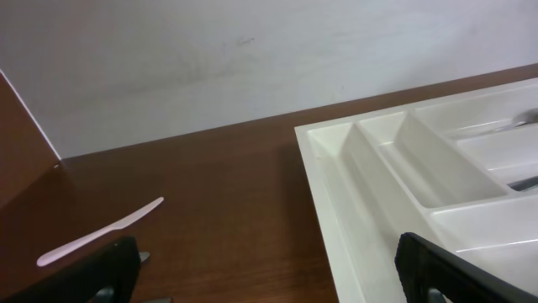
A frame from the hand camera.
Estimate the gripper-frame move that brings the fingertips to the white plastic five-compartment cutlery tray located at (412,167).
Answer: Right: 19.4 centimeters; down: 11.0 centimeters; forward: 25.3 centimeters
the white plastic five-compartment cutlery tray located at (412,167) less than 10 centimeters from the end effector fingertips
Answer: No
